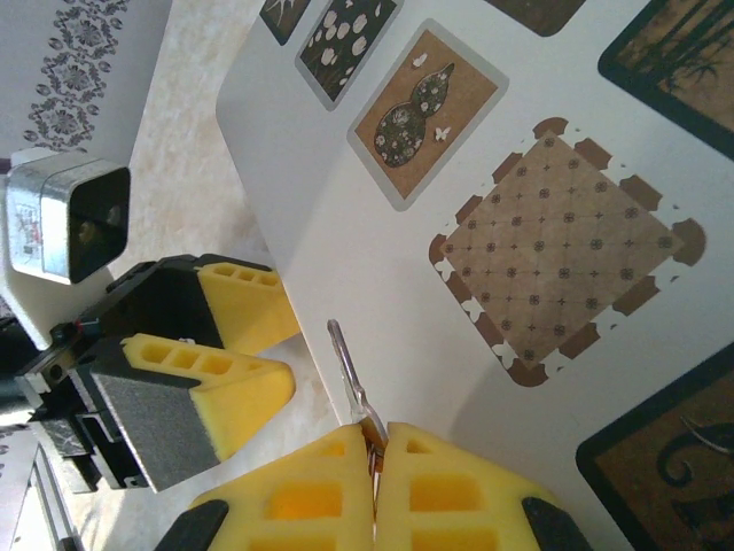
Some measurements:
the camera and point (549, 490) more than 4 inches apart? Reply YES or NO.
NO
the camera and the thin silvery key at pixel (346, 367) more than 2 inches apart? Reply YES or NO.
YES
the camera and point (6, 227) more than 14 inches apart? Reply YES or NO.
NO
the camera and point (208, 318) more than 20 inches apart? Reply YES or NO.
NO
the camera and point (509, 439) more than 4 inches apart? Reply YES or NO.
NO
the camera and point (61, 132) more than 40 inches apart? Reply YES or NO.
NO
Say how far point (478, 357) is from the thin silvery key at pixel (346, 367).
~1.2 inches
